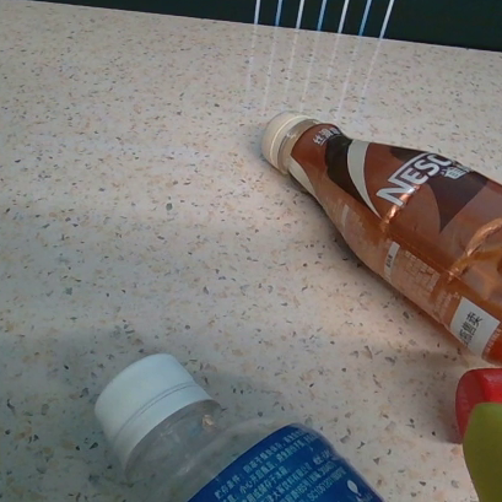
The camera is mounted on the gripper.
Would the brown-labelled bottle at (430, 244) need a longer hook than the blue-labelled bottle at (251, 479) to pull it in to the camera?
1: yes
2: no
1
Towing the brown-labelled bottle at (430, 244) and the blue-labelled bottle at (251, 479) away from the lens together, is the blue-labelled bottle at (251, 479) the trailing one?
1: no
2: yes
2
If air were blown at the brown-labelled bottle at (430, 244) from the photo's middle outward, which way would the brown-labelled bottle at (430, 244) be pushed, left or right?
1: left
2: right
2
Suppose this picture is shown in an ordinary, unmirrored preview. Does the blue-labelled bottle at (251, 479) appear on the right or left side of the brown-labelled bottle at (430, 244)?
1: right
2: left
2
